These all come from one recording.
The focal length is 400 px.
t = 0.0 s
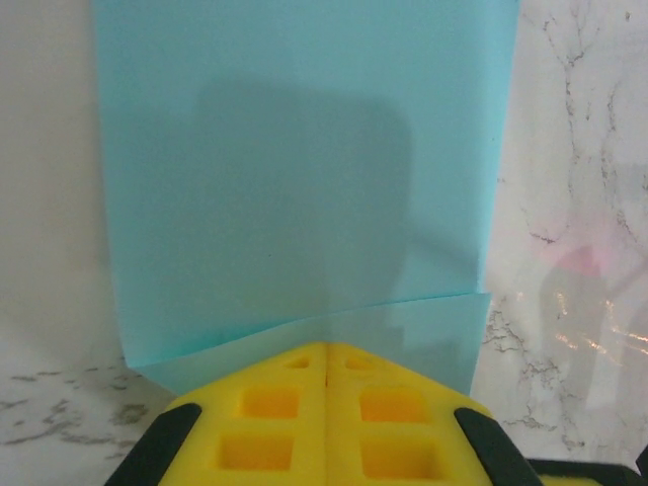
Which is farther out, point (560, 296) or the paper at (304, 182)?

Point (560, 296).

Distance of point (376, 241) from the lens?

~98 mm.

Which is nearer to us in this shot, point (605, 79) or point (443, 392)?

Point (443, 392).

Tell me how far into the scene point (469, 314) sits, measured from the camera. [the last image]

~123 mm.

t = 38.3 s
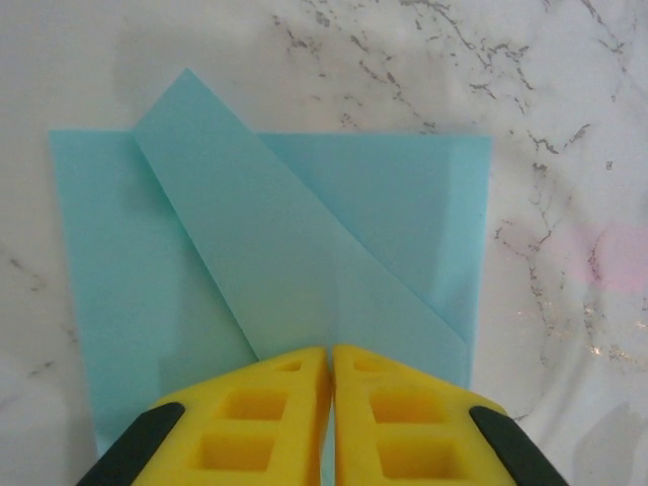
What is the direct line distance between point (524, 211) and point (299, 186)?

~75 mm.

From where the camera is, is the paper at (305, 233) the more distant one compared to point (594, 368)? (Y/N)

N.

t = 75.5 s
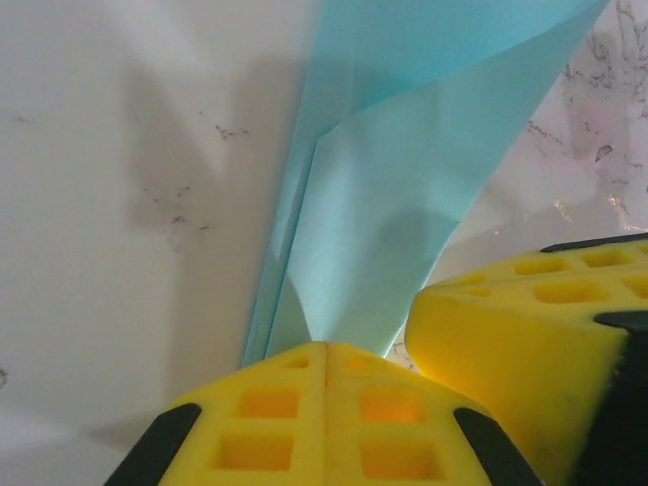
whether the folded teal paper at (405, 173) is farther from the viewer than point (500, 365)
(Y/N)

Y.

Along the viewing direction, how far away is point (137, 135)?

~70 mm.

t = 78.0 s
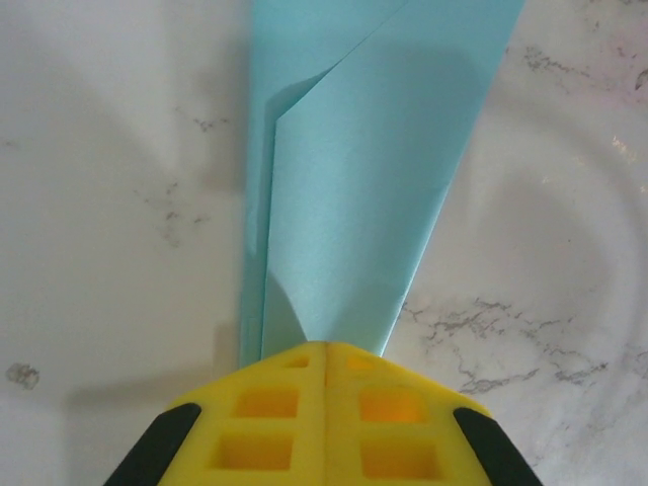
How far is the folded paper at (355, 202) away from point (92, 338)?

~61 mm.

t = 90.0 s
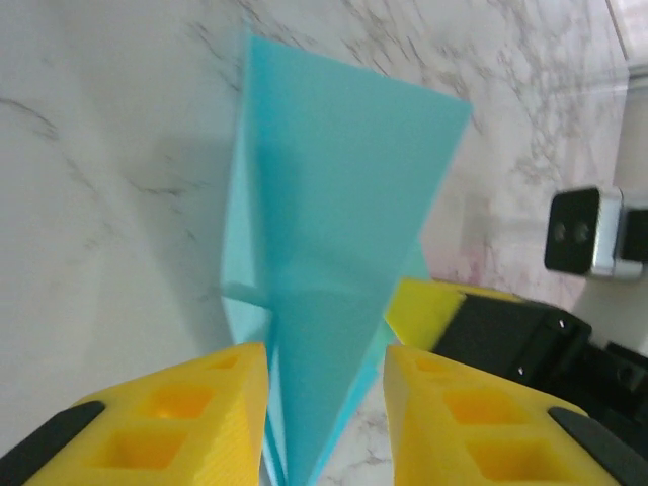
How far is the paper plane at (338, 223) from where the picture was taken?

~141 mm.

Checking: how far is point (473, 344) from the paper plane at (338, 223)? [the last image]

~75 mm.

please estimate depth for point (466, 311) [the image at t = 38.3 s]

~113 mm.

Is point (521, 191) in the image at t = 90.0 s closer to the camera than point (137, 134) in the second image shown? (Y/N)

N.

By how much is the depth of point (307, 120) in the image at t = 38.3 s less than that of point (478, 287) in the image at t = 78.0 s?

36 mm.

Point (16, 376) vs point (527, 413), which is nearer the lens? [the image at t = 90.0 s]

Point (527, 413).

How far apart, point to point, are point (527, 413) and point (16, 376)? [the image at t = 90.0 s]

~124 mm.

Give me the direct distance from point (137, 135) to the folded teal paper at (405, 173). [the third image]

~62 mm.

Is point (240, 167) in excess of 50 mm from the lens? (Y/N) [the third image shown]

Y.

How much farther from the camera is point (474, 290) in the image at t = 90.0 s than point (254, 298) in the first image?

111 mm.

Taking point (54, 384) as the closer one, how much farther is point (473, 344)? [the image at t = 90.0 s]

~46 mm.

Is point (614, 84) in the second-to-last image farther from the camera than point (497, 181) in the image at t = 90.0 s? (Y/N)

N.

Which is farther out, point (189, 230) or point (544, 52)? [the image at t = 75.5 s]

Point (544, 52).

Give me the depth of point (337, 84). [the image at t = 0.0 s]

~84 mm.

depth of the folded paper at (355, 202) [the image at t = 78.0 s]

~94 mm.

